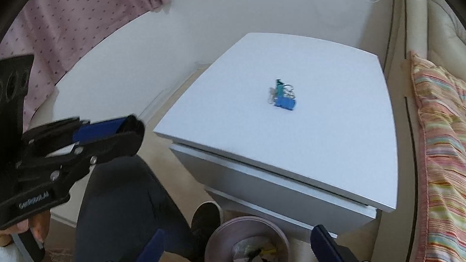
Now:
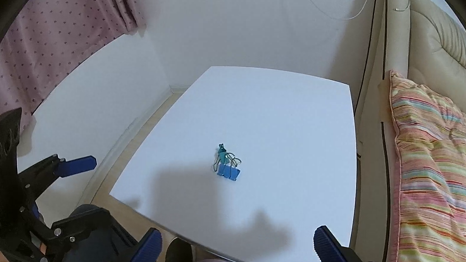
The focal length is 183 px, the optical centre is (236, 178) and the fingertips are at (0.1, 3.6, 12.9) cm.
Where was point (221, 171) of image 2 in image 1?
[278, 102]
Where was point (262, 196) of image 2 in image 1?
[319, 124]
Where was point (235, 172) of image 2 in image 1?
[292, 102]
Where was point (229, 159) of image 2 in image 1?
[286, 90]
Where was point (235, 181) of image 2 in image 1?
[292, 110]
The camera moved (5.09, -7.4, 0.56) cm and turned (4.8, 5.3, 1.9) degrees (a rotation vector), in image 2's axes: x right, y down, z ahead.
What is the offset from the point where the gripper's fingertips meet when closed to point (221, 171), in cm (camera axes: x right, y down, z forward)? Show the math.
Same point in image 1: (278, 102)
Lens distortion: too large to triangulate
Depth by eye ≈ 23.2 cm
Right of the camera = (x − centre x) × depth ÷ focal length = (221 − 236) × 23.2 ÷ 183 = -1.9 cm
Down from the camera = (y − centre y) × depth ÷ focal length = (171 − 178) × 23.2 ÷ 183 = -0.9 cm
From the fingertips = (right, down, depth) − fingertips = (-1.9, -0.9, 23.2) − (0.1, 3.6, 12.9) = (-2.0, -4.5, 10.3) cm
Between the fingers? no
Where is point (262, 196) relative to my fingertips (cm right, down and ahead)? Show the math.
Same point in image 1: (319, 124)
Lens distortion: too large to triangulate
Depth by eye ≈ 21.3 cm
Right of the camera = (x − centre x) × depth ÷ focal length = (262 − 236) × 21.3 ÷ 183 = 3.0 cm
Down from the camera = (y − centre y) × depth ÷ focal length = (196 − 178) × 21.3 ÷ 183 = 2.1 cm
From the fingertips = (right, down, depth) − fingertips = (3.0, 2.1, 21.3) − (0.1, 3.6, 12.9) = (2.9, -1.5, 8.4) cm
Between the fingers? no
